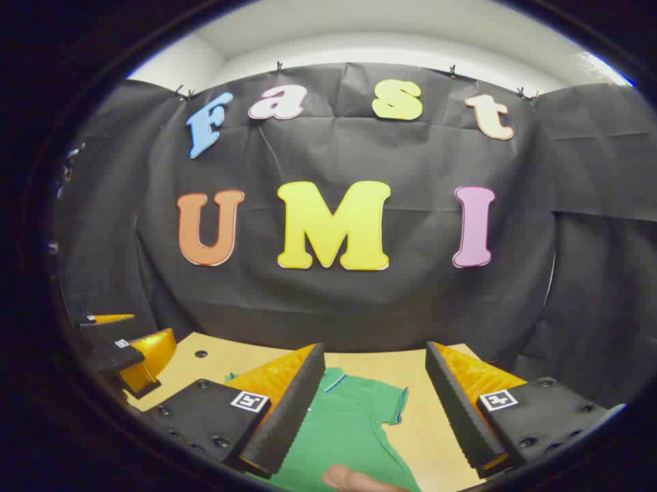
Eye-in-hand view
The real-world distance between the surface at (422, 292) and the table at (406, 361) is approximately 28.3 centimetres.
Between the surface at (306, 208) and the surface at (560, 286), the distance is 105.0 centimetres.
The z-distance from the camera to the surface at (462, 101) is 60.3 centimetres.
Seen from the camera, the table at (406, 361) lies at a depth of 61.3 centimetres.
